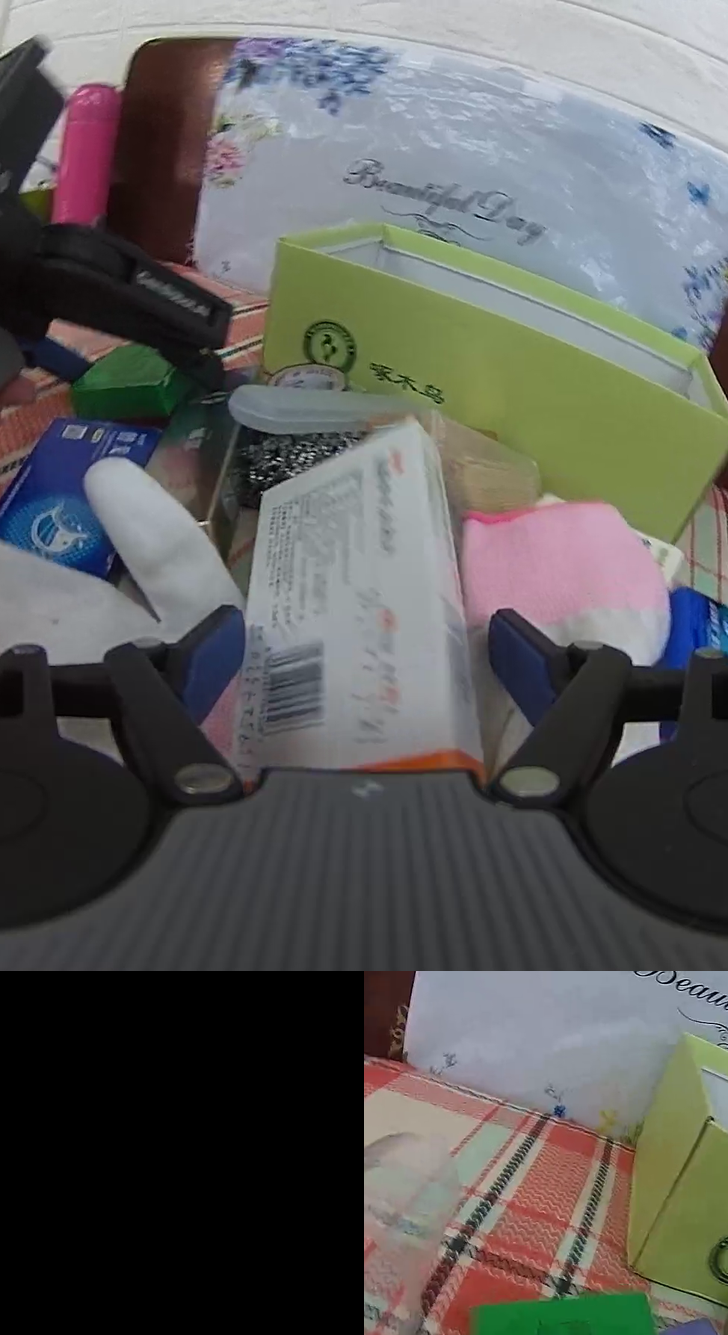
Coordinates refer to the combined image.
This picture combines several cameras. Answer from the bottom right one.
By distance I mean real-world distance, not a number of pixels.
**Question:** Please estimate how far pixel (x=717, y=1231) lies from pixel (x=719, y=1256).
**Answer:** 1.5 centimetres.

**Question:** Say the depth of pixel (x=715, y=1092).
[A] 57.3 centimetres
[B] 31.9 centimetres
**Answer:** B

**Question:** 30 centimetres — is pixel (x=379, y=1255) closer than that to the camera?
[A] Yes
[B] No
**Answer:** A

